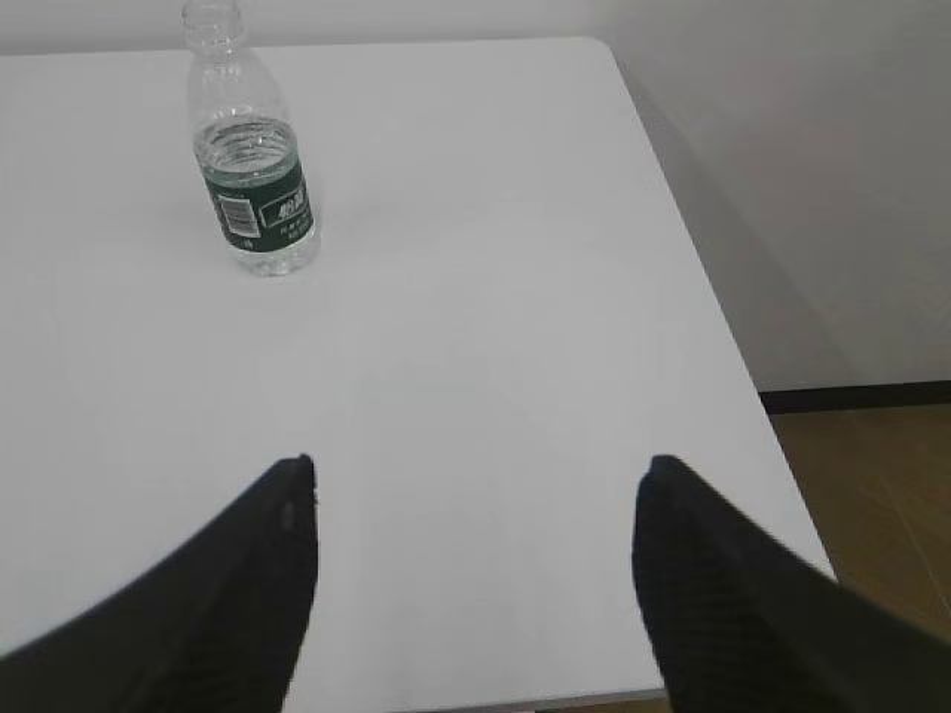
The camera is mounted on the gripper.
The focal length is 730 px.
Would tapping the bottle at (x=239, y=119) from the right move it closer to the middle of the image?
(A) no
(B) yes
=> (A) no
Shifting the gripper to the camera's right: is that moving closer to the bottle at (x=239, y=119)?
(A) yes
(B) no
=> (B) no
